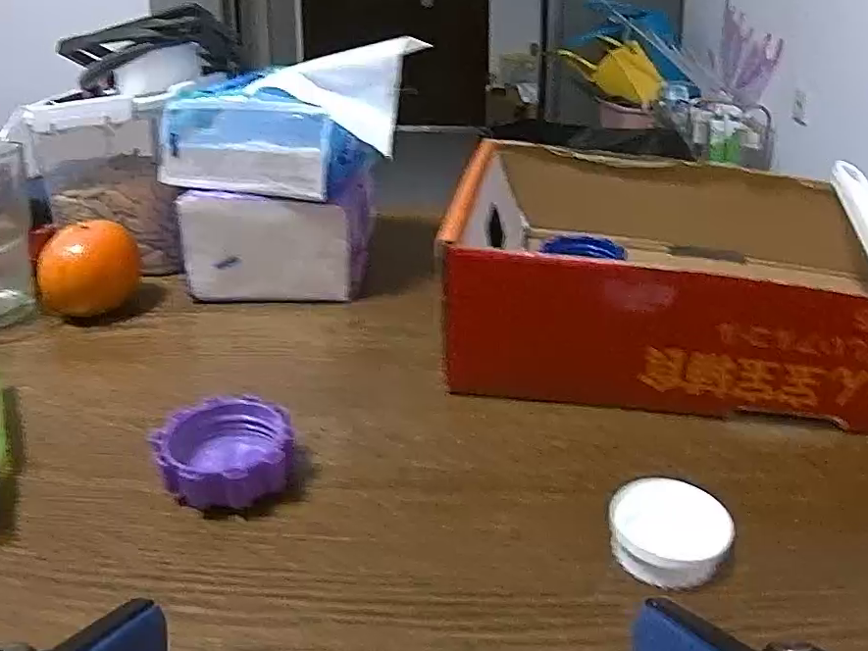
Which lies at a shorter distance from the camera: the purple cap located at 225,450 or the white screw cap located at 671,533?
The white screw cap
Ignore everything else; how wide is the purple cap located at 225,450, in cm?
5.3 cm
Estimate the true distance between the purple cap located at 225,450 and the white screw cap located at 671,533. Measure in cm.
16.6 cm
